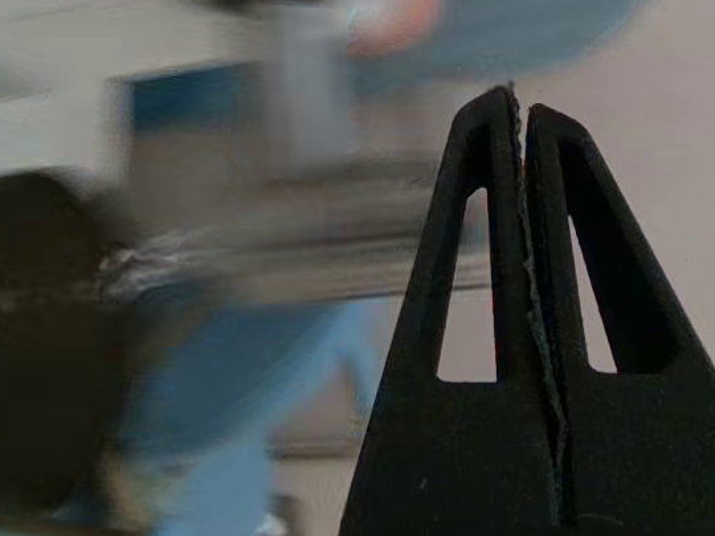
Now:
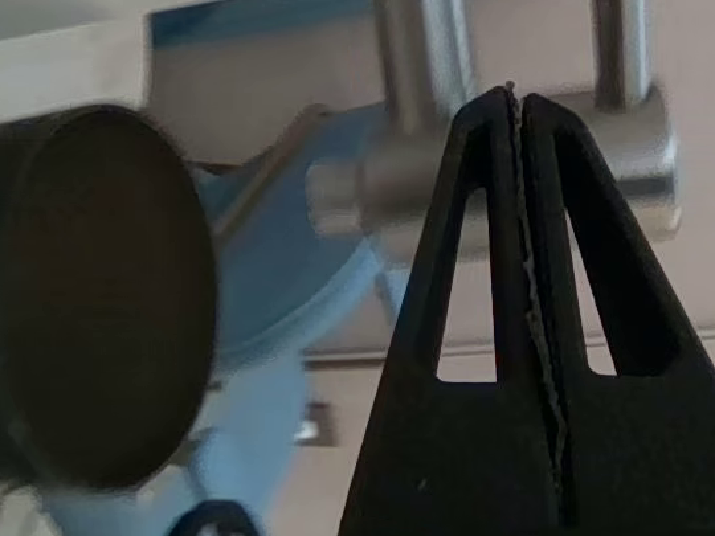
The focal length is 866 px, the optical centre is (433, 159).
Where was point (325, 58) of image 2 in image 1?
hidden
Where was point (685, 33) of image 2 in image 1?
[644, 127]
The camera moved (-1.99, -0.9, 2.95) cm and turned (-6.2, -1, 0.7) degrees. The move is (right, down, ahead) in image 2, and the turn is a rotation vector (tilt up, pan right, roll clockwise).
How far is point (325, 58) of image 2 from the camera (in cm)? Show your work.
Same point in image 1: hidden, so can't triangulate
Depth ~ 128.6 cm
